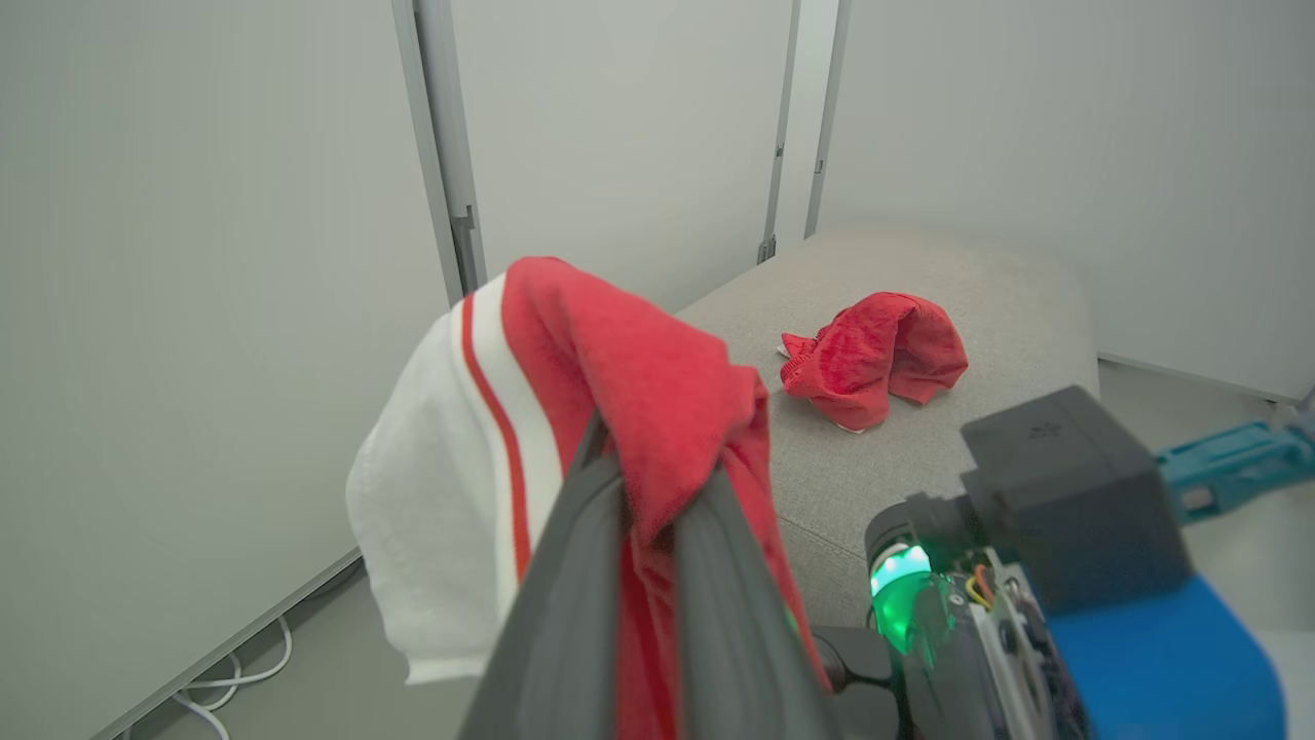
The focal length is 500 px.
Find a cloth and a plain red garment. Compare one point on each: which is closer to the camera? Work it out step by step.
Cloth: pixel (550, 347), depth ≈ 10.1 cm
Plain red garment: pixel (888, 350), depth ≈ 46.4 cm
Comparison: 10.1 < 46.4
Closer to the camera: cloth
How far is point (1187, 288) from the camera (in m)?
1.10
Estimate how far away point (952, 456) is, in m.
0.46
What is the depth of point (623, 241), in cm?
102.3
